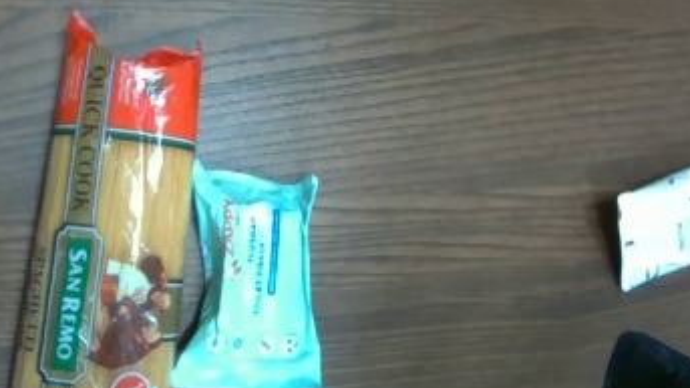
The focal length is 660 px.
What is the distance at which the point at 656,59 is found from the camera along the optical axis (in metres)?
0.54

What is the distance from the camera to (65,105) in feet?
1.14

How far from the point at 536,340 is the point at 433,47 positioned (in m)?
0.21

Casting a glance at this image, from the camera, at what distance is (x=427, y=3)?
0.47 metres

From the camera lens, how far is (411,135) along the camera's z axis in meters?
0.45

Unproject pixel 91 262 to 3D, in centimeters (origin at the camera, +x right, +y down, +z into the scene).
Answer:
(-13.2, 3.6, 33.0)

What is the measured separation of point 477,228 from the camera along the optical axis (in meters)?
0.47

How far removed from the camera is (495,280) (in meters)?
0.47

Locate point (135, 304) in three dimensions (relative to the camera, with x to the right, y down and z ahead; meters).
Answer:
(-0.109, 0.058, 0.335)

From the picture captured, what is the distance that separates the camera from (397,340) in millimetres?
435

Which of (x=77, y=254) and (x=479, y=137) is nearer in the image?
(x=77, y=254)

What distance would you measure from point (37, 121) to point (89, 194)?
2.47 inches

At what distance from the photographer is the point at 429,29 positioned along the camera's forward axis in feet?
1.52

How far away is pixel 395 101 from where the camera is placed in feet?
1.47

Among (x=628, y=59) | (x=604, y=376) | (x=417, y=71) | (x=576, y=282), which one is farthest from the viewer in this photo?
(x=628, y=59)

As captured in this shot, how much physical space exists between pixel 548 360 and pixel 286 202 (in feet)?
0.72

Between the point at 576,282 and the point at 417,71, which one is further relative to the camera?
the point at 576,282

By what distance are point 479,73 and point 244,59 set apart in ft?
0.56

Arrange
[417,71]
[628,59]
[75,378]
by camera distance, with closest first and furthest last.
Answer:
[75,378]
[417,71]
[628,59]

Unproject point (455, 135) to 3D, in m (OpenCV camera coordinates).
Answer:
(0.074, -0.041, 0.465)

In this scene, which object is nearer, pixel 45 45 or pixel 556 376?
pixel 45 45

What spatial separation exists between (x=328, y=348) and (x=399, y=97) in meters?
0.17

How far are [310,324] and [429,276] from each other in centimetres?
10.6
